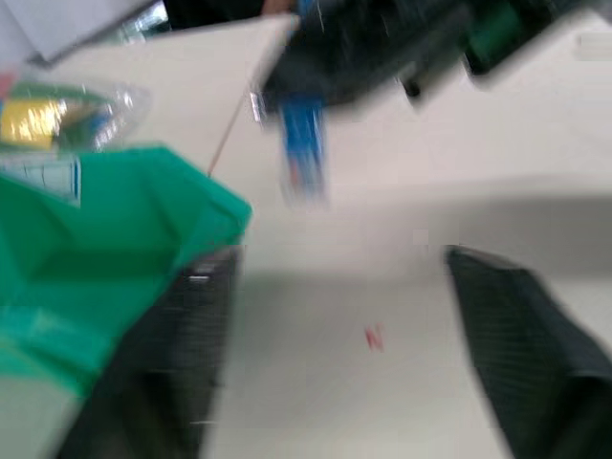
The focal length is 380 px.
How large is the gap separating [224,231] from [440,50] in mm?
132

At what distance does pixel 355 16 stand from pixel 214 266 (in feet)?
0.248

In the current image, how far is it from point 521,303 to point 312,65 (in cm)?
7.7

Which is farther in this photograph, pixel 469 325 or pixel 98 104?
pixel 98 104

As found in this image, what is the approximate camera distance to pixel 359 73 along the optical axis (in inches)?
4.05

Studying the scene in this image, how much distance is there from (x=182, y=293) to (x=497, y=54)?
11.3 centimetres

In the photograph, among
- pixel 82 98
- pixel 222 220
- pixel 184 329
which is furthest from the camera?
pixel 82 98

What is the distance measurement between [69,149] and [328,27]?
33.2cm

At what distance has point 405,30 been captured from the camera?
0.323 ft

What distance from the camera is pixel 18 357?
13.5 cm

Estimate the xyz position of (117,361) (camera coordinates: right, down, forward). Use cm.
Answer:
(-3.1, 2.1, 6.1)

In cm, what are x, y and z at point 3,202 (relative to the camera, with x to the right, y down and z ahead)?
(-18.4, -1.7, 22.6)

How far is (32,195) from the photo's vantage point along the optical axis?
0.229m

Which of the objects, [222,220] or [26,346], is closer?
[26,346]

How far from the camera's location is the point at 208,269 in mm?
82

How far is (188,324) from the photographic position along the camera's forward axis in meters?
0.065

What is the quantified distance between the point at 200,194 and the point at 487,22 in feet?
0.485

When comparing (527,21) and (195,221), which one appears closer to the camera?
(527,21)

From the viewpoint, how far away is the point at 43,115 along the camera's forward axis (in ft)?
1.124

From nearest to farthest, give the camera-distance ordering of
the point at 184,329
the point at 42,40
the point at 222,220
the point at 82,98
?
the point at 184,329 → the point at 222,220 → the point at 82,98 → the point at 42,40

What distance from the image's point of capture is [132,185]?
20.8 cm

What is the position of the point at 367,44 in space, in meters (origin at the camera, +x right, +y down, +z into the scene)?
(0.017, -0.050, 0.101)

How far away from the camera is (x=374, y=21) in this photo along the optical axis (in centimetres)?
10.0
